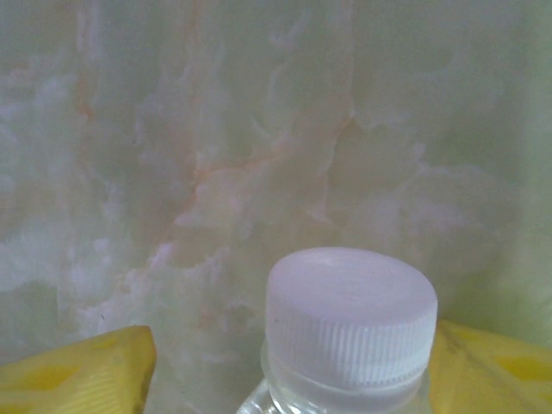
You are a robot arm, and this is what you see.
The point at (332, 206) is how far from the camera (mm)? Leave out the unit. 97
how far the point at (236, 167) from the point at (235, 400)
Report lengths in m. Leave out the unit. 0.093
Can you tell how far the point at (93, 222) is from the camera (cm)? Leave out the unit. 14.4
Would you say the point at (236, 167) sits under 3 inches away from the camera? no
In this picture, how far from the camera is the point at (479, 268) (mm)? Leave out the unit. 84
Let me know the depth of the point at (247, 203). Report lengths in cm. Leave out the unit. 10.9
